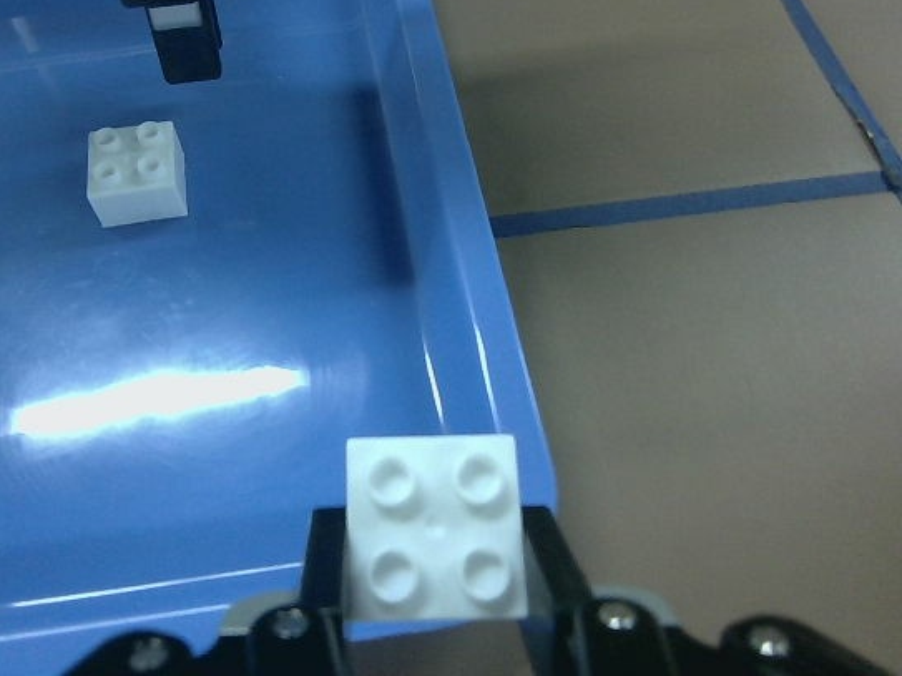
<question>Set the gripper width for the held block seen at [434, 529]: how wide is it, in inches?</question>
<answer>1.2 in</answer>
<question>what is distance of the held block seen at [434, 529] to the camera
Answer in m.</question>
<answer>0.137 m</answer>
